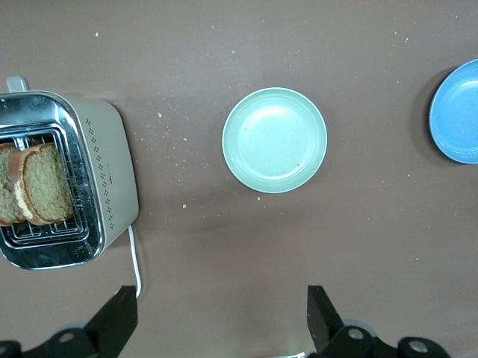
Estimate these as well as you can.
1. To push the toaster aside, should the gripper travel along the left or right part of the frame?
left
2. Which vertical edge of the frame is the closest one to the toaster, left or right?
left
